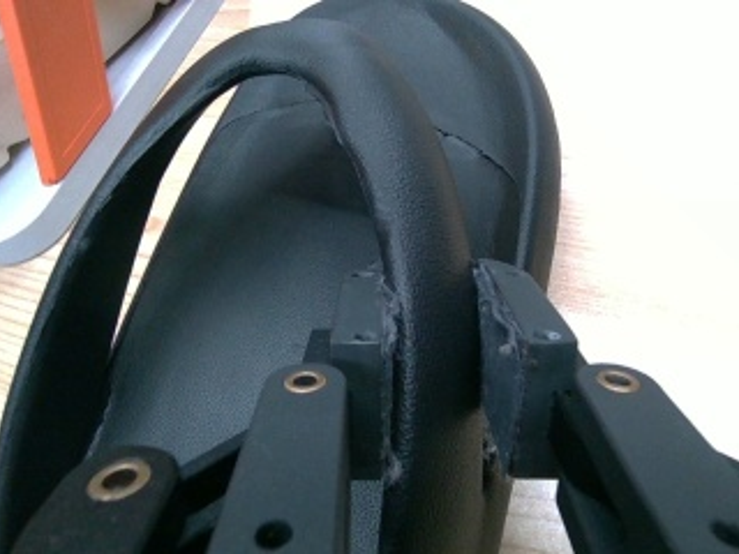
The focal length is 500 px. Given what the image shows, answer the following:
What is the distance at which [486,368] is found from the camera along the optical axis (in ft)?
0.30

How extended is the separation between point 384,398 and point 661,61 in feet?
0.55

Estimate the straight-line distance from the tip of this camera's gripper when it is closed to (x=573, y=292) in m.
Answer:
0.05

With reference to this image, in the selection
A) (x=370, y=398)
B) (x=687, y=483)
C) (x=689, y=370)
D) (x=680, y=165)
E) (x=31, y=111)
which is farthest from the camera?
(x=31, y=111)

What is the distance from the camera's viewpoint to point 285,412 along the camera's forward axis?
6.7 centimetres

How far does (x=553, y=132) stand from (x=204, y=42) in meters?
0.16

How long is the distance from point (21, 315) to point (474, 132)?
0.548 ft

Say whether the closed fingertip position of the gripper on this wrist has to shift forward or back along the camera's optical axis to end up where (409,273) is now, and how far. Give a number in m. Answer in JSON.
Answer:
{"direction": "back", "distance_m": 0.021}

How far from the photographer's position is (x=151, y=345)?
0.17 meters

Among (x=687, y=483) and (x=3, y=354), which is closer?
(x=687, y=483)

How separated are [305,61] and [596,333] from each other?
0.326ft

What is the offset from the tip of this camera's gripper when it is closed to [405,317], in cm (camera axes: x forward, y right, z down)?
(-2.3, -0.7, -0.1)

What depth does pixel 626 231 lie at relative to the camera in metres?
0.14

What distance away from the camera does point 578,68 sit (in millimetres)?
179

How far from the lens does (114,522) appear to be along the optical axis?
54 mm

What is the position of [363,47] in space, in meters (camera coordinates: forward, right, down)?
(0.102, -0.001, -0.047)

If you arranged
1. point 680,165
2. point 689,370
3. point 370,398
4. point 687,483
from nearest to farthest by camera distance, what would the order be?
point 687,483 < point 370,398 < point 689,370 < point 680,165

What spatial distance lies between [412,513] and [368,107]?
7.4cm

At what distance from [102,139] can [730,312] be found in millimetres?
219

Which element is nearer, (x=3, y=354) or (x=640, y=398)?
(x=640, y=398)

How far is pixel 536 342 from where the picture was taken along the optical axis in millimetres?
75

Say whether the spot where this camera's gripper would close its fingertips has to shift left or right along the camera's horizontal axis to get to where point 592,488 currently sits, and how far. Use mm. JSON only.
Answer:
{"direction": "right", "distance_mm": 17}

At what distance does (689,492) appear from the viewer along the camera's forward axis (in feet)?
0.17

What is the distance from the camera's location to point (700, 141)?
0.15 m

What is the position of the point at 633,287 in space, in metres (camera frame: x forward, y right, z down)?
(0.136, 0.074, 0.003)

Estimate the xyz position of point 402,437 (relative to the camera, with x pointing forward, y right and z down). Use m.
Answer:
(0.085, 0.006, 0.027)

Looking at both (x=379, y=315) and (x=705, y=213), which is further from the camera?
(x=705, y=213)
